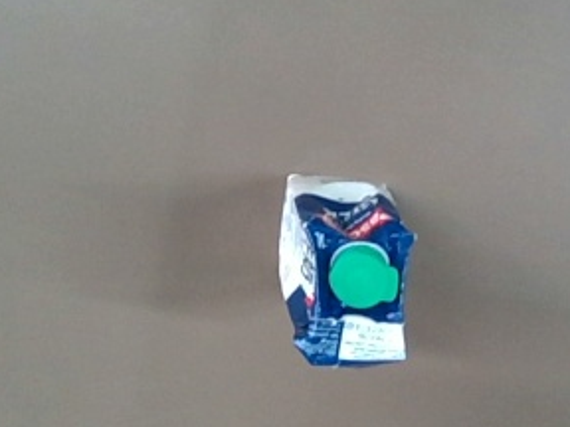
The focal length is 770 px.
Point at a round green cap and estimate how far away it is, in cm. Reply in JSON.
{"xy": [363, 271], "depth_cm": 39.5}
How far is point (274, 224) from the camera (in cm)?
58.5
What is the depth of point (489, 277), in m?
0.608
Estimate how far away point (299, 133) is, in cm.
57.2
